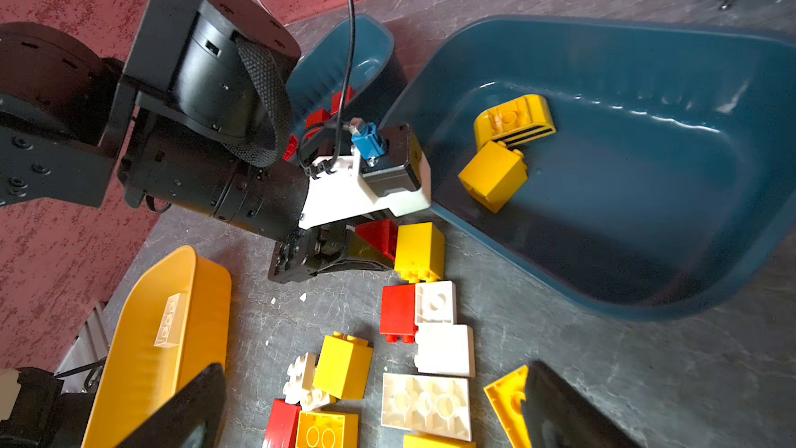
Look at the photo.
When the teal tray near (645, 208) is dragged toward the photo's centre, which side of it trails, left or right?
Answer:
Right.
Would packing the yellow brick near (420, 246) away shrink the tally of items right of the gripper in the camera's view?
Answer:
Yes.
